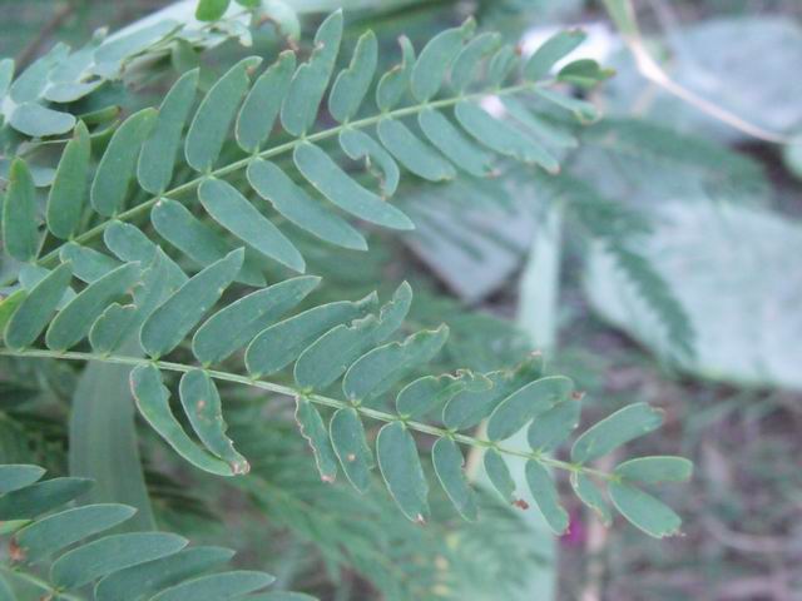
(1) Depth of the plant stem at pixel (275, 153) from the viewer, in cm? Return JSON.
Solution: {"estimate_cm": 23.0}
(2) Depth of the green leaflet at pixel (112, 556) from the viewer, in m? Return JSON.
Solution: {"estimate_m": 0.197}
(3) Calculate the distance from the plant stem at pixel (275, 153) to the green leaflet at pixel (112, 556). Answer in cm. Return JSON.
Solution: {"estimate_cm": 7.1}
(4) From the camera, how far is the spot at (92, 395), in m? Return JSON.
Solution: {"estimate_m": 0.227}
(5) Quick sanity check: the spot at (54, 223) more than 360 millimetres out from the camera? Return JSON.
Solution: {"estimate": false}
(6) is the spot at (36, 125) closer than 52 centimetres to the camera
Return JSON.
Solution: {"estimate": true}
